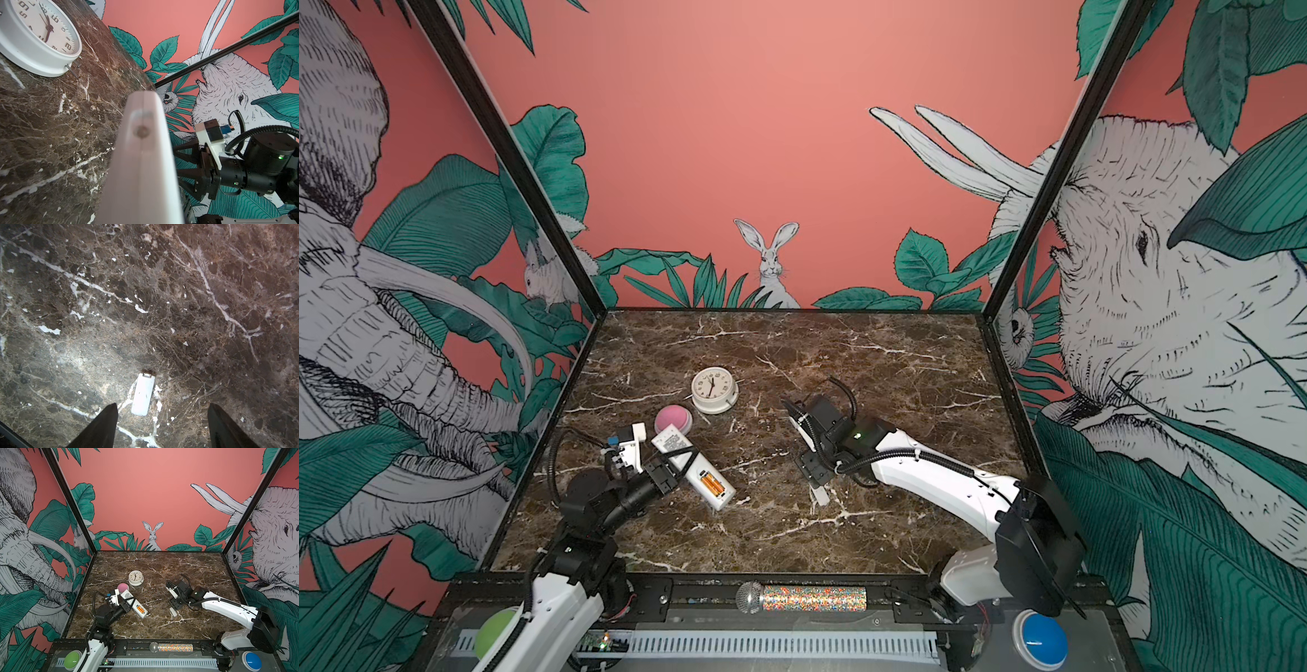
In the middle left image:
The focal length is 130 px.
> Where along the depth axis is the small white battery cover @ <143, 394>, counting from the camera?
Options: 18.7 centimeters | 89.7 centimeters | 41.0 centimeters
18.7 centimeters
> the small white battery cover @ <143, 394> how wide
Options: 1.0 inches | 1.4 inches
1.0 inches
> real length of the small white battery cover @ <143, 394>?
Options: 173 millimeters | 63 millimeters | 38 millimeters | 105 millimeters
63 millimeters
